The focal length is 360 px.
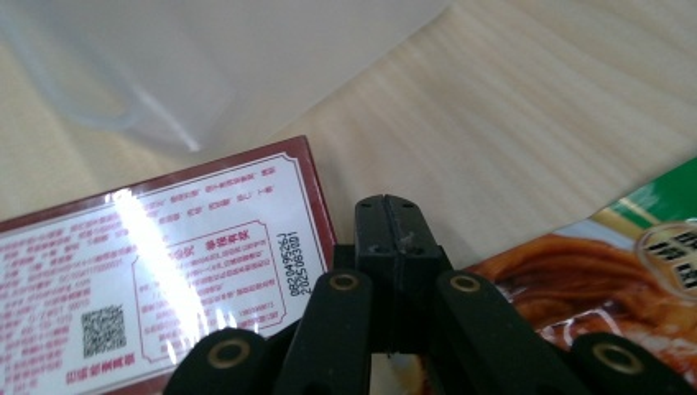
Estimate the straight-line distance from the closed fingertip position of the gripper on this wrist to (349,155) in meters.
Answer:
0.030

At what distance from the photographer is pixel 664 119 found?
5.08 inches

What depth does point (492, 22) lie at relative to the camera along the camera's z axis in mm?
145

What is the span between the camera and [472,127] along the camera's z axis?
0.434 ft

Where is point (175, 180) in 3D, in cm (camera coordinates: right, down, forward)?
(-5.9, -0.6, 12.1)

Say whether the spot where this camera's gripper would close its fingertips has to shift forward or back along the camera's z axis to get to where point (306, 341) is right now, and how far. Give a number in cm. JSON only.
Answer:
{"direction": "back", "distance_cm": 5.8}

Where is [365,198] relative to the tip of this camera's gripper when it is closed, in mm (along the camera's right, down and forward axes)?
(-3, -6, 11)

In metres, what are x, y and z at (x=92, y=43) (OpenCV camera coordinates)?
(-0.108, -0.065, 0.151)

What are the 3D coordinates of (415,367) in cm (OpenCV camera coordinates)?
(2.0, 5.0, 10.5)

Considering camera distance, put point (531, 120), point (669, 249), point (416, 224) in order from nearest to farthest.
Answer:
point (416, 224)
point (669, 249)
point (531, 120)

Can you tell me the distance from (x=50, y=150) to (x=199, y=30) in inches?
2.97

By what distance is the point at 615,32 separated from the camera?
0.141m

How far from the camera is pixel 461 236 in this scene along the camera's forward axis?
12.1cm

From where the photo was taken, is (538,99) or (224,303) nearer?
(224,303)

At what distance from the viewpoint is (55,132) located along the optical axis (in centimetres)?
14.0

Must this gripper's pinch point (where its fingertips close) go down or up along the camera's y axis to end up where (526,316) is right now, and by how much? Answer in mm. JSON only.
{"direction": "down", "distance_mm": 28}

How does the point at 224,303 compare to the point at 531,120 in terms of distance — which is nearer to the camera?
the point at 224,303

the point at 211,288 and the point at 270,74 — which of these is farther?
the point at 270,74

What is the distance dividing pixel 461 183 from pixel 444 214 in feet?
0.043

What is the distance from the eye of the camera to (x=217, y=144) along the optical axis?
134mm

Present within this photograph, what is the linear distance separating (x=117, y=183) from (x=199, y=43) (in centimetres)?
6.5

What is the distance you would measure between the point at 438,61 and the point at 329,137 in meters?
0.053

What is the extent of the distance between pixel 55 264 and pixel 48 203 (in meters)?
0.030

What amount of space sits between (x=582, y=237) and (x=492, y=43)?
0.267 feet

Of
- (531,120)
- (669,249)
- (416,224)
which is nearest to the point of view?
(416,224)

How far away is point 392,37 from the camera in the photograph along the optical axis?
14.2 centimetres

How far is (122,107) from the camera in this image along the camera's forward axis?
5.56 inches
